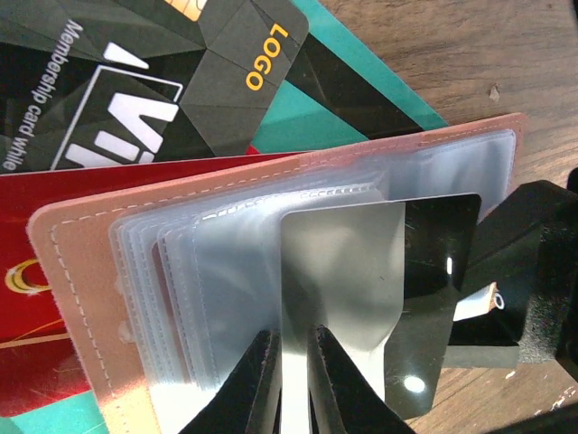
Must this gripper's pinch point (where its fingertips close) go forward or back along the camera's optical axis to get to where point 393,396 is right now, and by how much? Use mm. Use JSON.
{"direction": "forward", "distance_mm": 24}

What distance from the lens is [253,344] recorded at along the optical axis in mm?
80

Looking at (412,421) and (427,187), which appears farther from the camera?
(412,421)

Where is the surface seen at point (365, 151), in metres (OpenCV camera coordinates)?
(0.020, -0.019, 0.097)

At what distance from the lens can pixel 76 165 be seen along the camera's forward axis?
0.226ft

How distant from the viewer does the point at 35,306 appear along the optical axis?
7.3 centimetres

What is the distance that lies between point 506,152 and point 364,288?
0.074 meters

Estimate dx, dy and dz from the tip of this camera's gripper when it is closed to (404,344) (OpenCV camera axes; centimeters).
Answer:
(3.4, 0.4, 1.5)

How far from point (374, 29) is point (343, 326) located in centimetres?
8.0

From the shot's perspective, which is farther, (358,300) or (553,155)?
(553,155)

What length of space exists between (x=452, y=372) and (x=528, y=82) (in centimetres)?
14.2

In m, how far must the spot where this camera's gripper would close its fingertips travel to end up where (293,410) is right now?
0.022

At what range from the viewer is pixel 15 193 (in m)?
0.064

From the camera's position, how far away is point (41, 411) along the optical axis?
0.273 feet

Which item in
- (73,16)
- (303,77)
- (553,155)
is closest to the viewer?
(73,16)

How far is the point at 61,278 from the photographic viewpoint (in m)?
0.068

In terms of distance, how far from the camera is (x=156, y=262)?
0.242 ft

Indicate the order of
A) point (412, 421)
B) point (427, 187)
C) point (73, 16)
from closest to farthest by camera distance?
point (73, 16) < point (427, 187) < point (412, 421)

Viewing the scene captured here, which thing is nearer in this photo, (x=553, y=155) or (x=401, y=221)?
(x=401, y=221)

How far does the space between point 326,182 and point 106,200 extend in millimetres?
49

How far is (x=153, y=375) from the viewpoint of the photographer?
8.3 centimetres

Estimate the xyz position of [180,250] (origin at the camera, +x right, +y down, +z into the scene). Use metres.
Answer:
(-0.024, 0.006, 0.075)

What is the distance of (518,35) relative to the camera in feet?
0.392

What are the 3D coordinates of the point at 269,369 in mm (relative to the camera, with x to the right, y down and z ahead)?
(-5, 31, 72)

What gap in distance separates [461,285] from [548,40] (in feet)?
0.322

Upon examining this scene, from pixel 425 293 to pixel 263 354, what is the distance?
0.175ft

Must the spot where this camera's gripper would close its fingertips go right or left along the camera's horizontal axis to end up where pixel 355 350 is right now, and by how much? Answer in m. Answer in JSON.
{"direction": "right", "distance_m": 0.018}
